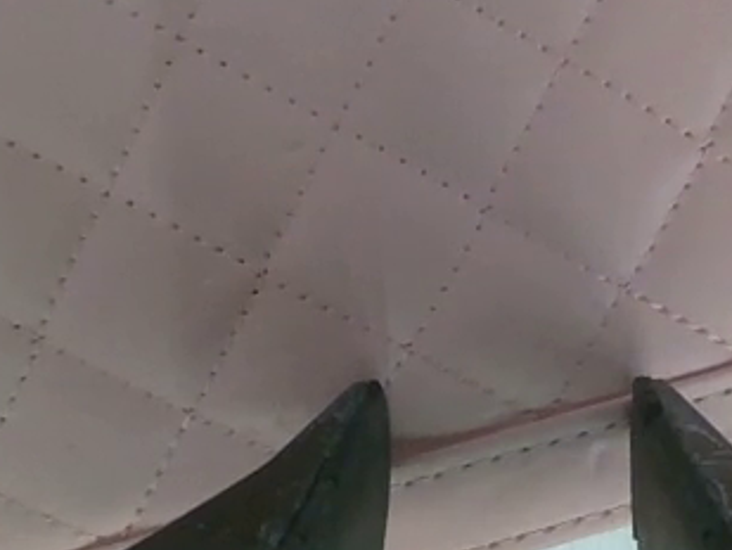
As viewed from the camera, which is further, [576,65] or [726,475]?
[576,65]

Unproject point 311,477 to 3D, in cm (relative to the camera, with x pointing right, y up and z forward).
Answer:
(-0.5, -2.0, 10.4)

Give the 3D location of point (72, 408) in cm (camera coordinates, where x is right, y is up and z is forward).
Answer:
(-4.3, -2.0, 16.0)

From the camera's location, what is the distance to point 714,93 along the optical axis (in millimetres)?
145

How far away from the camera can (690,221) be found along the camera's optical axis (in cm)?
14.9

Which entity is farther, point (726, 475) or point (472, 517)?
point (472, 517)

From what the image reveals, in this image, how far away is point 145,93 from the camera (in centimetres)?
15.0

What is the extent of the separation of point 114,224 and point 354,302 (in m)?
0.04

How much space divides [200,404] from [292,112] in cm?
4.6

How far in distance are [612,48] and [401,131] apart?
33 mm

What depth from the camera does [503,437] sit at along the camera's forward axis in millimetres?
158

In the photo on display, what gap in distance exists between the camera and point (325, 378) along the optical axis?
6.20 inches

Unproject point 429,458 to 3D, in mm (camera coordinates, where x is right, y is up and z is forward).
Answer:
(10, -29, 159)

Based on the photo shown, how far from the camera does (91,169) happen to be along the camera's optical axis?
6.01 inches

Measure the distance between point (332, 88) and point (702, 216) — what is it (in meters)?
0.06

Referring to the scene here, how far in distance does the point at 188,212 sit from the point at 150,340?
0.067 ft

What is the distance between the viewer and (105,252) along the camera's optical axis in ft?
0.51

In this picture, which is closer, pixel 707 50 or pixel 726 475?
pixel 726 475

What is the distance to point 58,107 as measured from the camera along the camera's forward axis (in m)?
0.15

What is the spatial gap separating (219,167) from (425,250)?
0.105ft

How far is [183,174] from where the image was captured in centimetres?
15.2
